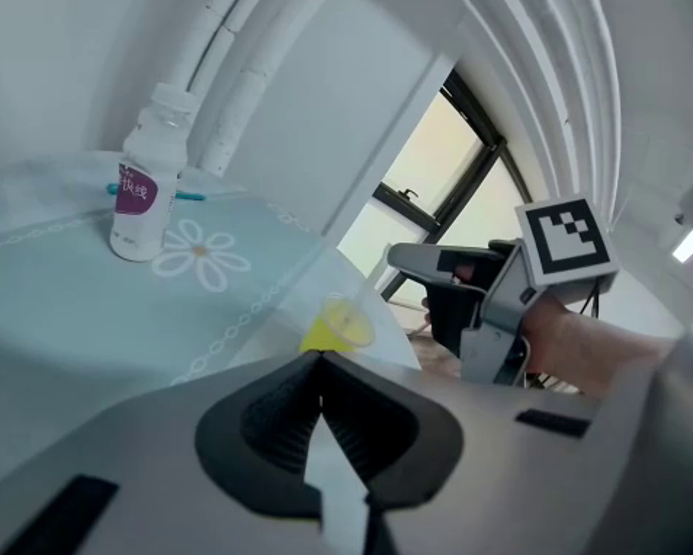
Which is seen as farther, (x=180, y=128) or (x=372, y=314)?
(x=372, y=314)

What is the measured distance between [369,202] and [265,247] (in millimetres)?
1092

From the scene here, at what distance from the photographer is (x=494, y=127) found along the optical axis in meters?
1.270

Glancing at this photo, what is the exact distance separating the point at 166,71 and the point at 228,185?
36.1cm

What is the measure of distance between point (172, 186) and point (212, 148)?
415 mm

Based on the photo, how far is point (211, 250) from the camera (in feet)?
0.949

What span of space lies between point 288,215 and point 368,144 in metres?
0.523

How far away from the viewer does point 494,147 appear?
1365 millimetres

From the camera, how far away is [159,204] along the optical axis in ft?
0.537

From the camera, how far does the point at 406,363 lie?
0.380 metres

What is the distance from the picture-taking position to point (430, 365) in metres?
1.887

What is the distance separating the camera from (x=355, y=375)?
0.286ft

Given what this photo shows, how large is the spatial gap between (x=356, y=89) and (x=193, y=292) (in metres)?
0.876

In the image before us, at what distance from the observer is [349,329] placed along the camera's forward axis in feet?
0.771

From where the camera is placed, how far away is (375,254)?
169.0 centimetres

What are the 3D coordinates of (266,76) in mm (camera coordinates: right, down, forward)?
(-188, -509, 394)

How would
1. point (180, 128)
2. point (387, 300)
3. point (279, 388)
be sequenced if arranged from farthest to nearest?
point (387, 300) → point (180, 128) → point (279, 388)

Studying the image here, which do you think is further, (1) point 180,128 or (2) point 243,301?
(2) point 243,301

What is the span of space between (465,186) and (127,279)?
1.926 metres

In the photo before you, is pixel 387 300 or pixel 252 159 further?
pixel 387 300

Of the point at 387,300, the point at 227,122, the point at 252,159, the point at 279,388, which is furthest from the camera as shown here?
the point at 387,300

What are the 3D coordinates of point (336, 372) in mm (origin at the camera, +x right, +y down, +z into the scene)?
(-4, 43, 97)

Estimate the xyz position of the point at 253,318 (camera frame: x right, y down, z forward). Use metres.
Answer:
(-0.113, 0.053, 0.255)
